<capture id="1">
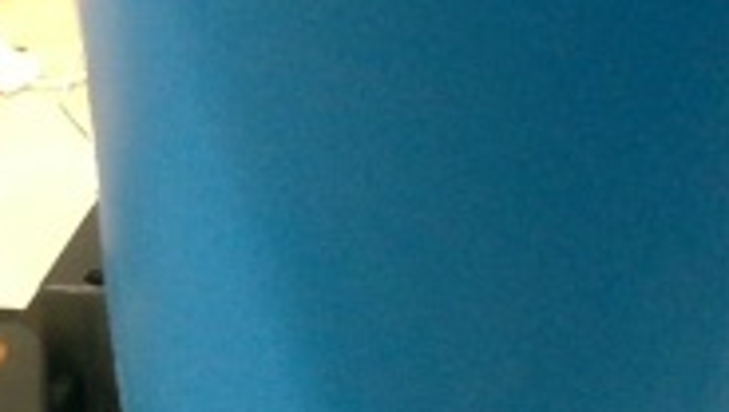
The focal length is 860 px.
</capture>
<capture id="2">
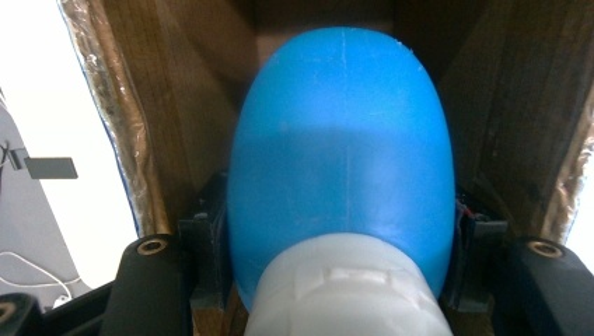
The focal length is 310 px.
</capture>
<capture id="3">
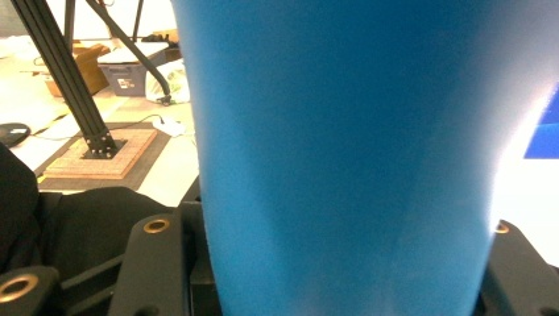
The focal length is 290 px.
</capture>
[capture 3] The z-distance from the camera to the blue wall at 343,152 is 4.4 centimetres.
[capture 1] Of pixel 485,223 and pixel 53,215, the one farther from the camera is pixel 53,215.
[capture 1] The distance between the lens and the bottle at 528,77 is 4.3 centimetres.
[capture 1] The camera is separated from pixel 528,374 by 5.1 centimetres.
